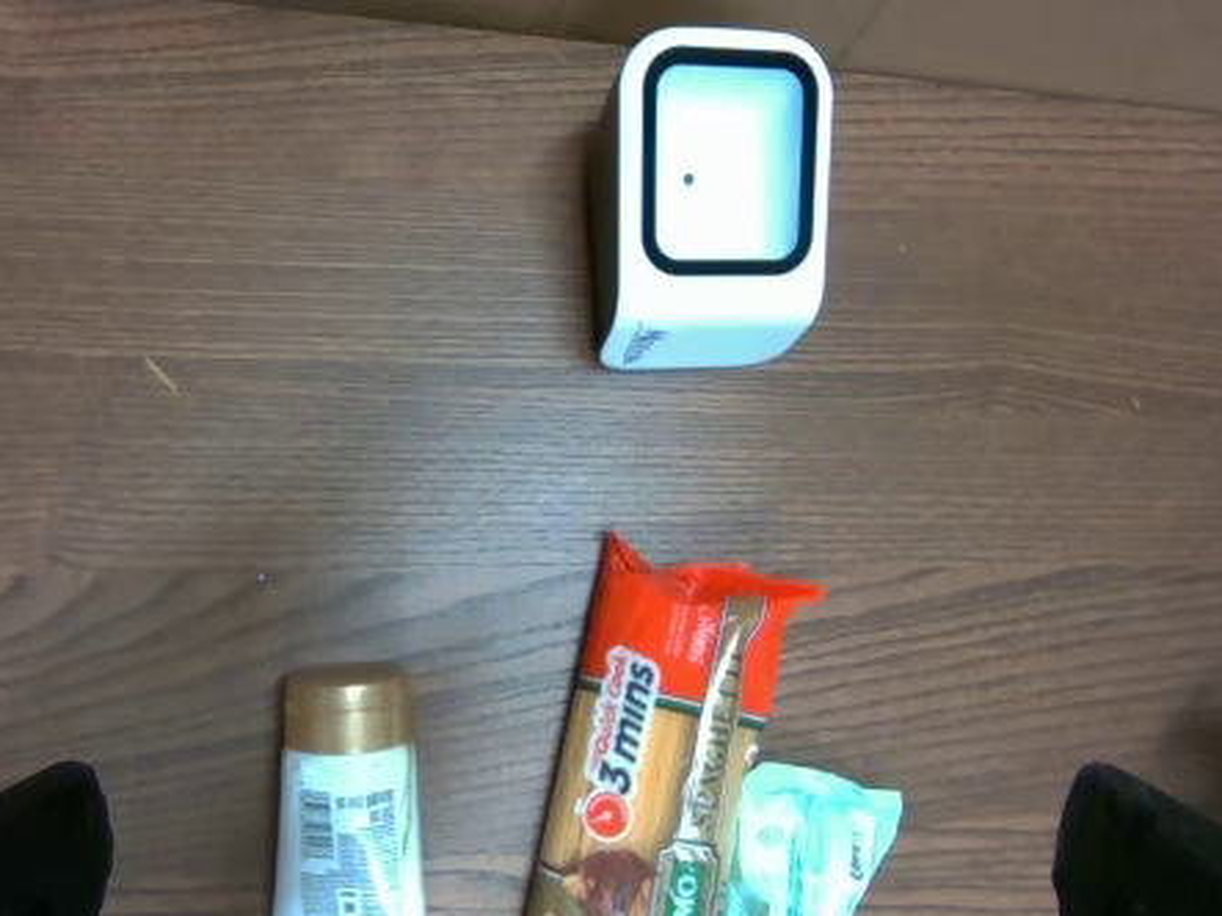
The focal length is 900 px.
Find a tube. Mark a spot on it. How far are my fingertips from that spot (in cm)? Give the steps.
Where the fingertips would meet: pixel (560, 818), depth ≈ 9.5 cm
Tube: pixel (348, 892), depth ≈ 33.1 cm
Ahead = object depth - fingertip depth = 33.1 - 9.5 = 23.6 cm
Right of the fingertips ≈ -8.1 cm
Down from the fingertips ≈ 11.2 cm
Distance = sqrt(ahead^2 + right^2 + down^2) = sqrt(23.6^2 + (-8.1)^2 + 11.2^2) = 27.3 cm
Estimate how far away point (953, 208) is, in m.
0.462
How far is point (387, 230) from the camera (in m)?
0.402
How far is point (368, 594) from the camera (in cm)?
38.2
